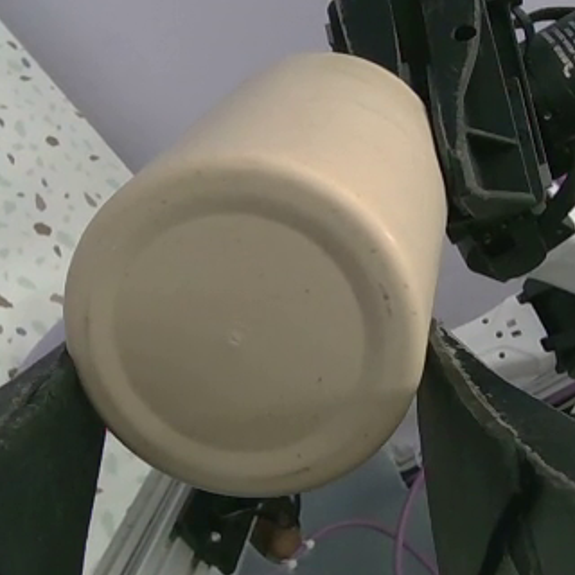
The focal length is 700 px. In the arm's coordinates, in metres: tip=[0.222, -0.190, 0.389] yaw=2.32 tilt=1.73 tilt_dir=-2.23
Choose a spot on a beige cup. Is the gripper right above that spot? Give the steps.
Beige cup: at (252, 284)
Where the gripper would land: (267, 329)
Gap right in the image ~ -0.027 m
Gap up in the image ~ -0.028 m (measured parallel to the ground, though from here the point appears above the landing spot)
Image right, in the arm's axes = (cos(yaw), sin(yaw)) = (cos(2.32), sin(2.32)) = (-0.681, 0.732)
Image up, in the arm's axes = (-sin(yaw), cos(yaw)) = (-0.732, -0.681)
Move = gap right * image right + gap up * image up = -0.027 * (-0.681, 0.732) + (-0.028) * (-0.732, -0.681) = (0.039, -0.001) m
Goal = tip + move = (0.222, -0.190) + (0.039, -0.001) = (0.261, -0.191) m
Distance to move = sqrt(0.039**2 + (-0.001)**2) = 0.039 m
Lined up (within 0.02 m)? 0.039 >= 0.02, so no
